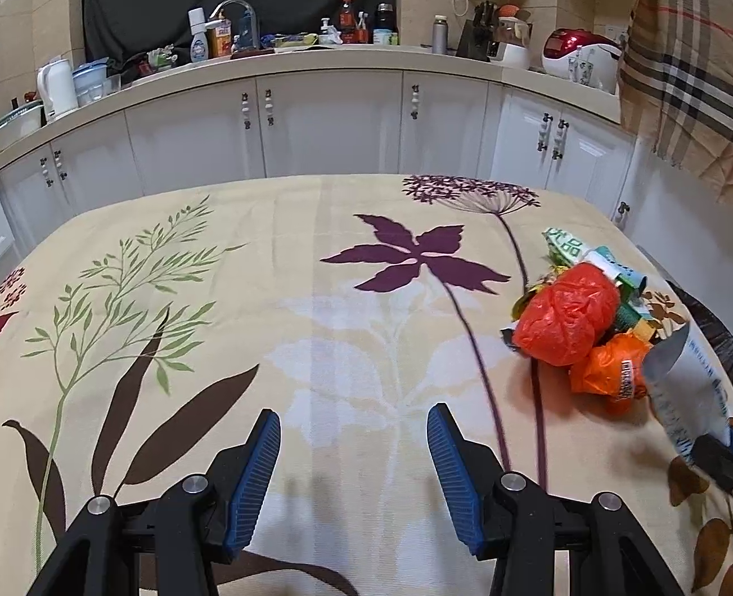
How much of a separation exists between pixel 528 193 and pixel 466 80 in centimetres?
80.2

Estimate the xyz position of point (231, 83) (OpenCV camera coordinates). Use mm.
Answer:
(-384, -644, 817)

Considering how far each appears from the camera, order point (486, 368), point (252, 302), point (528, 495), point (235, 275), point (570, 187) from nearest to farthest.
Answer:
point (528, 495) → point (486, 368) → point (252, 302) → point (235, 275) → point (570, 187)

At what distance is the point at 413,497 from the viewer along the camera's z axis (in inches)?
4.95

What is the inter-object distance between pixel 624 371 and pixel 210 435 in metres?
0.210

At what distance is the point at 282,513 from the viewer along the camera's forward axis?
11.8 centimetres

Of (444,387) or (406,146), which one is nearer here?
(444,387)

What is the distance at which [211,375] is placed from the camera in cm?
17.0

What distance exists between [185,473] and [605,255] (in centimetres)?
35.0

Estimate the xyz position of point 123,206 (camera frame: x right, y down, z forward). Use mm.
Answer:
(-325, -133, 371)

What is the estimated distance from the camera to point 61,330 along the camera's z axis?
19.1cm

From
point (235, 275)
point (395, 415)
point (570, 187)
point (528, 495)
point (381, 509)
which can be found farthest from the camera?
point (570, 187)

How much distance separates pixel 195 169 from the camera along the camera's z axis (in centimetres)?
96.4

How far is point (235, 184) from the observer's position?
1.264ft

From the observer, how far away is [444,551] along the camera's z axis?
0.107m

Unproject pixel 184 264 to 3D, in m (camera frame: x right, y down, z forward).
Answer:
(-0.147, -0.030, 0.252)

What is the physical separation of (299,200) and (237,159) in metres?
0.800

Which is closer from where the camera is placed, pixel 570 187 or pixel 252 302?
pixel 252 302

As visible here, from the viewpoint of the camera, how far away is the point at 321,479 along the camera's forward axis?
0.430ft

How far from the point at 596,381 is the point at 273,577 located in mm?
176

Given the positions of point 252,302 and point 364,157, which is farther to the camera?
point 364,157

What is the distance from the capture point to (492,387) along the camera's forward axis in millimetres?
171

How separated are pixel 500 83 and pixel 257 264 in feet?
3.645
